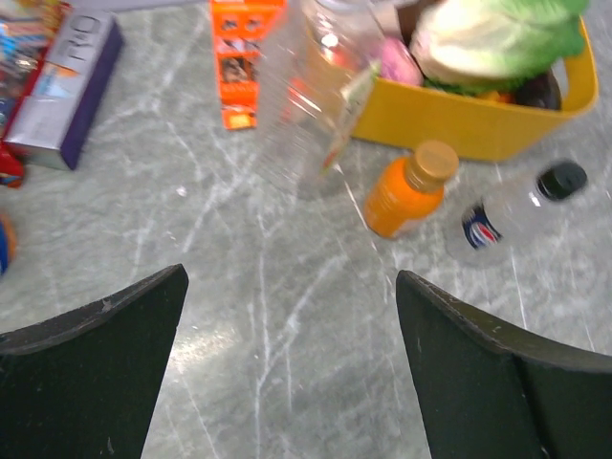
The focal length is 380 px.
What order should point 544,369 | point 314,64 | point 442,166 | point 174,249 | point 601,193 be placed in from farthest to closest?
point 601,193, point 174,249, point 442,166, point 314,64, point 544,369

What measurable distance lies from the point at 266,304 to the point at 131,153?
22.3 centimetres

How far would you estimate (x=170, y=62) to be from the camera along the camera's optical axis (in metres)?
0.461

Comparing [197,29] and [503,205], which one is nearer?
[503,205]

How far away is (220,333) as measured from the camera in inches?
14.06

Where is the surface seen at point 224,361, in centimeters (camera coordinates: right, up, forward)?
(-7.5, -12.2, 34.9)

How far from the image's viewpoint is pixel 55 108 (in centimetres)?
37.4

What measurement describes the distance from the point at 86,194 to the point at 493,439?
1.362 ft

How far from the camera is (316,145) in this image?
0.329 meters

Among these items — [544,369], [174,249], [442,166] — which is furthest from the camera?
[174,249]

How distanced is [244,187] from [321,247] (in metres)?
0.108

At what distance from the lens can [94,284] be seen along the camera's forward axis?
0.356 metres

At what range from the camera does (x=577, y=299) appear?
16.74 inches

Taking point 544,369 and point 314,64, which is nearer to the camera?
point 544,369

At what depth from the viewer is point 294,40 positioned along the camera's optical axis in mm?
257

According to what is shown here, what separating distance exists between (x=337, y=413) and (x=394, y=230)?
0.618ft

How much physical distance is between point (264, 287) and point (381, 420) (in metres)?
0.168

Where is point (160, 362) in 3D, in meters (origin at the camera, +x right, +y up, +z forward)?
(-0.049, -0.044, 0.126)

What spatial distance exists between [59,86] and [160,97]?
0.331ft

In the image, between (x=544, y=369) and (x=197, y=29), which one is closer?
(x=544, y=369)

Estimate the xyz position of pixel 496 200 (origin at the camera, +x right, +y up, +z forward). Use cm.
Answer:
(17.5, 2.9, 33.9)

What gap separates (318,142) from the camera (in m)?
0.324

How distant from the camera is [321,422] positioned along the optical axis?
342mm
